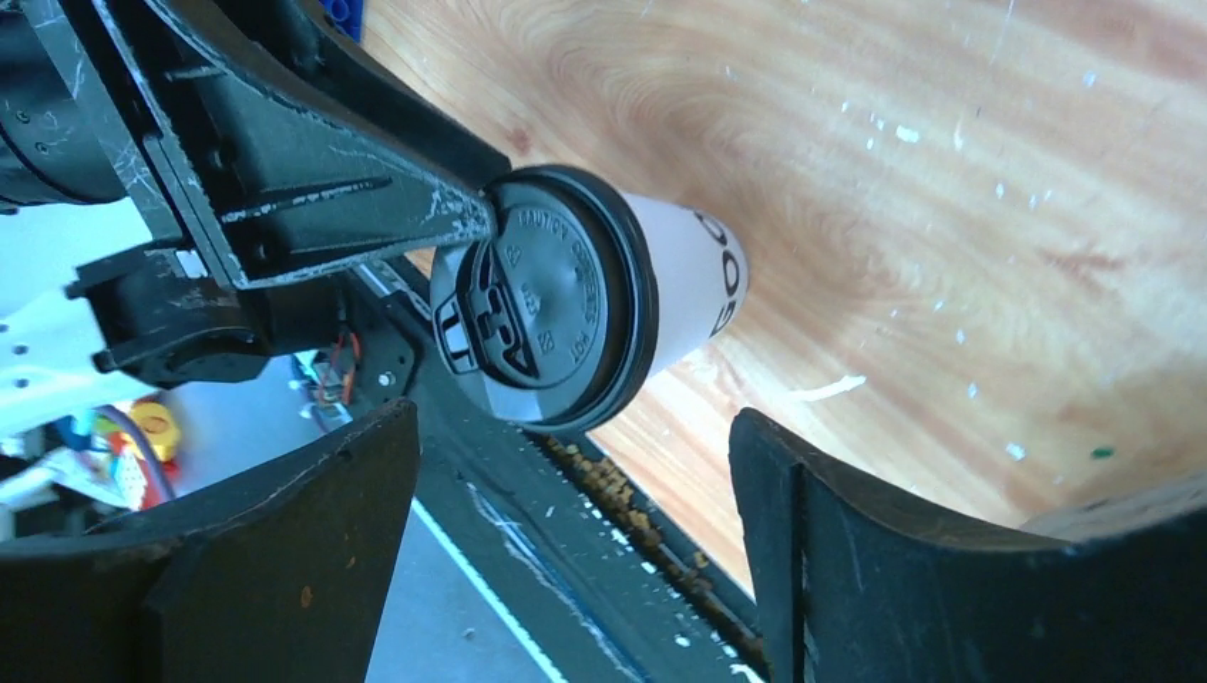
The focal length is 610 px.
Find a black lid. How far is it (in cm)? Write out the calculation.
Pixel: (543, 292)
Endpoints: (536, 169), (550, 430)
Apparent span = √((550 - 536)² + (430 - 169)²) = 261 px
True span ≈ 8.3 cm
Distance from the camera = focal length × true span / apparent span = 610 × 8.3 / 261 = 19.4 cm
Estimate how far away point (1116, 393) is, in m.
0.206
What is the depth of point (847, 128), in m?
0.243
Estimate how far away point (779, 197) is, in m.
0.263
